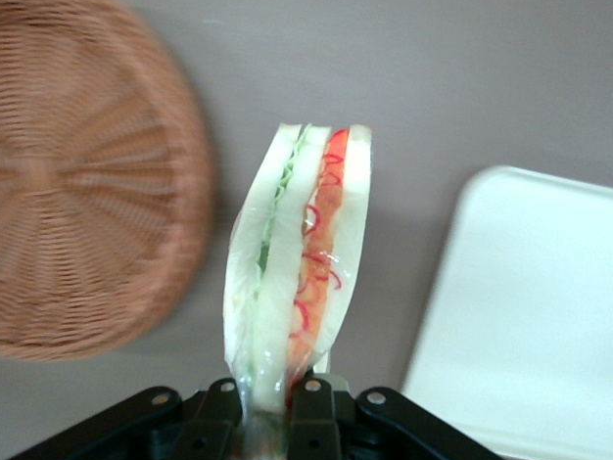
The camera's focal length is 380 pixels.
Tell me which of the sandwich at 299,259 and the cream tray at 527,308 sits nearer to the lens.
The sandwich.
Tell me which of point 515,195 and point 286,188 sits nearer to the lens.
Point 286,188.
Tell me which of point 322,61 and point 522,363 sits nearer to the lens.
Point 322,61.
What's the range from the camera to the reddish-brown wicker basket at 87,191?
12.2 in.
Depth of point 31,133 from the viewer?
11.9 in.
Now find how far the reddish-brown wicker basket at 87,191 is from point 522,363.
16.3 in.
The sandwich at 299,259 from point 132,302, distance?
8.5 in.
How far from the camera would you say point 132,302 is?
12.0 in.
